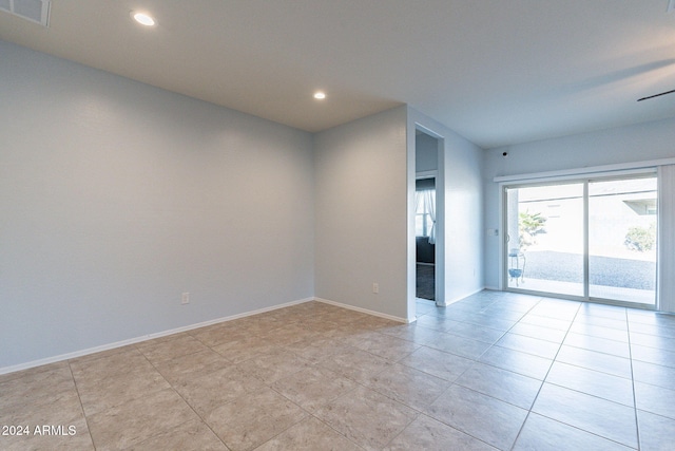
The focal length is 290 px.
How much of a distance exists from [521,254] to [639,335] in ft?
7.58

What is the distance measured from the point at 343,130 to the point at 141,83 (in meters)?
2.59

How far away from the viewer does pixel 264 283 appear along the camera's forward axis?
4.25 metres

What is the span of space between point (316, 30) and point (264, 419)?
288cm

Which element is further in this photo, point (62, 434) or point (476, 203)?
point (476, 203)

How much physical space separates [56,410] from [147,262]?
149 cm

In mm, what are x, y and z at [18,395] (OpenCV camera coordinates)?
(-2328, 1239, 2121)

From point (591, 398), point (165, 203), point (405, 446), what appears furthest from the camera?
point (165, 203)

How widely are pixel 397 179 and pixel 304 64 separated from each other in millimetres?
1762

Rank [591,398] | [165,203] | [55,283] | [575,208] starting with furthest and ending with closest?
[575,208] > [165,203] > [55,283] > [591,398]

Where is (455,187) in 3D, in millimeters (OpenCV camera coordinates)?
(1939, -626, 4793)

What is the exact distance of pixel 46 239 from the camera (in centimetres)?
262

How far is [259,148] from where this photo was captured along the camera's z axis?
4.23m

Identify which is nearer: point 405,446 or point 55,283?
point 405,446

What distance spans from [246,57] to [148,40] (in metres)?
0.80

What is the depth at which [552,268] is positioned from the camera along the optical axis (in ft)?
17.2

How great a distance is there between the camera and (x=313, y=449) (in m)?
1.62

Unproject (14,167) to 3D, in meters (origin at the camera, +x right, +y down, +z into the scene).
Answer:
(-2.77, -0.50, 2.49)

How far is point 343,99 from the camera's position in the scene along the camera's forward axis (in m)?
3.61

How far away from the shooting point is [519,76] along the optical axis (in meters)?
3.02

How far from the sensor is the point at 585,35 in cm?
235

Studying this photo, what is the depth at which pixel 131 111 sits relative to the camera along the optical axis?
3107 millimetres

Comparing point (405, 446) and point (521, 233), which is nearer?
point (405, 446)
